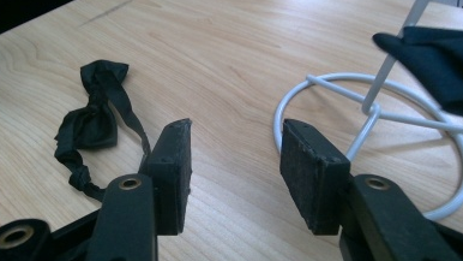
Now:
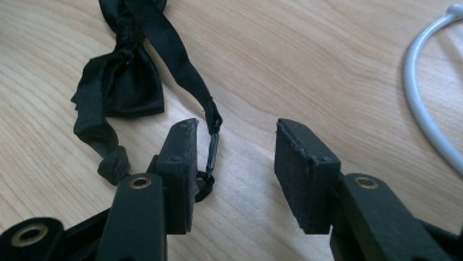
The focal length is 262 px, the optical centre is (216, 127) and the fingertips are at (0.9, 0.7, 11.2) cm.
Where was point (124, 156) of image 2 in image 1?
[86, 172]
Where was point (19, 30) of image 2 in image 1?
[22, 92]
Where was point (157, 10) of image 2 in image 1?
[116, 79]
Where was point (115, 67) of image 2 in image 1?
[84, 116]
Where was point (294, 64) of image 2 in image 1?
[207, 113]
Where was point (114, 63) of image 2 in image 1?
[84, 113]
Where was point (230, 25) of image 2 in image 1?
[169, 88]
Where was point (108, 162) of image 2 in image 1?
[75, 175]
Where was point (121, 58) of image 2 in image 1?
[89, 110]
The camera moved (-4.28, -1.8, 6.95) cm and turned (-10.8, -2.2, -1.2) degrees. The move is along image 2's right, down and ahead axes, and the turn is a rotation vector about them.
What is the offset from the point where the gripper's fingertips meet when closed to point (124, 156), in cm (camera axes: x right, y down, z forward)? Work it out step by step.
Match in image 1: (86, 172)
Lens distortion: small
With the camera's turn undone = (86, 172) rotated by (10.8, 2.2, 1.2) degrees = (100, 119)
Disparity in y = 119 − 156 = -37 px
Pixels from centre = 119 − 127 = -8 px
Depth = (focal length × move down − pixels from centre × move ahead) / disparity = (262 × (-1.8) − (-8) × 6.95) / (-37) = (-471.6 − (-55.6)) / (-37) = -416 / (-37) = 11.2 cm
Right of the camera = (x − centre x) × depth / focal length = (124 − 216) × 11.2 / 262 = -3.9 cm
Down from the camera = (y − centre y) × depth / focal length = (156 − 127) × 11.2 / 262 = 1.2 cm
Offset = (right, down, depth) − fingertips = (-3.9, 1.2, 11.2) − (0.9, 0.7, 11.2) = (-4.8, 0.5, 0.0) cm
Is that point where the fingertips would close? maybe
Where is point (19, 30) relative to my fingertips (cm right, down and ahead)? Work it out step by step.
Match in image 1: (22, 92)
Lens distortion: small, but the parallax is too slight for a reliable depth
Estimated depth ≈ 18.0 cm
Right of the camera ≈ -13.7 cm
Down from the camera ≈ -6.7 cm
Offset = (right, down, depth) − fingertips = (-13.7, -6.7, 18.0) − (0.9, 0.7, 11.2) = (-14.6, -7.4, 6.8) cm
Is that point where the fingertips would close? no
